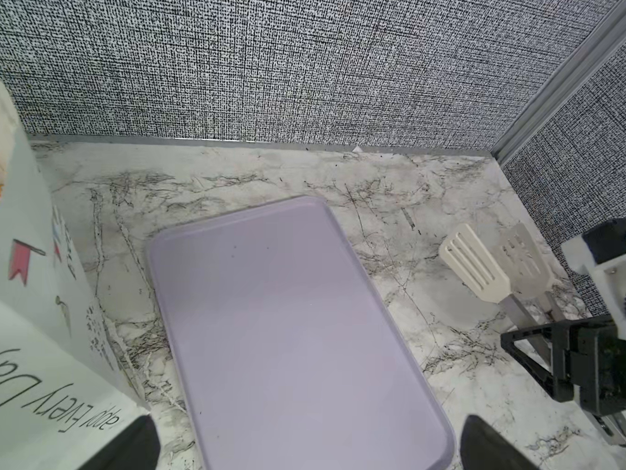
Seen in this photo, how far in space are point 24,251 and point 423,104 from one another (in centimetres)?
63.7

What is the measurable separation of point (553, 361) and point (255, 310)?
30.6 centimetres

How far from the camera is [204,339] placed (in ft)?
1.144

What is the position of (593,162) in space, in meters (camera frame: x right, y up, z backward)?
(0.522, 0.125, -0.598)

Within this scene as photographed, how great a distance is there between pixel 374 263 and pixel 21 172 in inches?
16.25

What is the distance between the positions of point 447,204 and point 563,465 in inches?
15.39

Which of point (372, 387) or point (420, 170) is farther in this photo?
point (420, 170)

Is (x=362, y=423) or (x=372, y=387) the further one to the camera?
(x=372, y=387)

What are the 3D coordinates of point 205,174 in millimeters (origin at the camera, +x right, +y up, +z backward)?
(-166, 85, -481)

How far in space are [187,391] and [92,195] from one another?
27.9cm

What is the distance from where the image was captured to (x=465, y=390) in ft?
1.318

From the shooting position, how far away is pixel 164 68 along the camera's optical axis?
1.483 feet

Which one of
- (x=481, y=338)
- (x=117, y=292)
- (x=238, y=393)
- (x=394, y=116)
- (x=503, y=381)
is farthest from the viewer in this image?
(x=394, y=116)

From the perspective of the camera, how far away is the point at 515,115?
27.27 inches

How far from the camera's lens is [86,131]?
0.485 m

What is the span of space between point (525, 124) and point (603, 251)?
0.529m

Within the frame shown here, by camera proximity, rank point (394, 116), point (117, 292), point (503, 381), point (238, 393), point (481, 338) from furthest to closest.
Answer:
1. point (394, 116)
2. point (481, 338)
3. point (503, 381)
4. point (117, 292)
5. point (238, 393)

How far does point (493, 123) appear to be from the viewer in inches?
27.40

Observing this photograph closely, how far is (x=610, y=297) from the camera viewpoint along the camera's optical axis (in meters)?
0.259

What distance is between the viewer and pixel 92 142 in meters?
0.461

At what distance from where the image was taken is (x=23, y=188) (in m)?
0.125

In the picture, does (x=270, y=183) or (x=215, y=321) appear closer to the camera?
(x=215, y=321)

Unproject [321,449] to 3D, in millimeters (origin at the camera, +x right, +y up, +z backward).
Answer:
(9, -217, -320)
